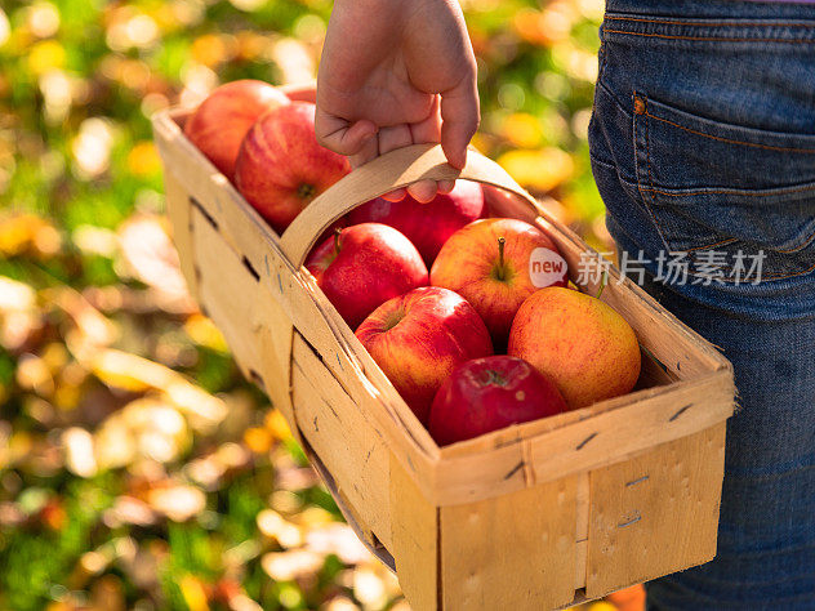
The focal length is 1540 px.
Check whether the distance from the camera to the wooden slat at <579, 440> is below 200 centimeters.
Yes.
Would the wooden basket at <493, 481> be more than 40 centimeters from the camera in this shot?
Yes.
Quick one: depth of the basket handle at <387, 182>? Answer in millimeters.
1006
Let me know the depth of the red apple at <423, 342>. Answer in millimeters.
948
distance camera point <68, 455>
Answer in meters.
1.329
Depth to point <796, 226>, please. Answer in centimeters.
89.6
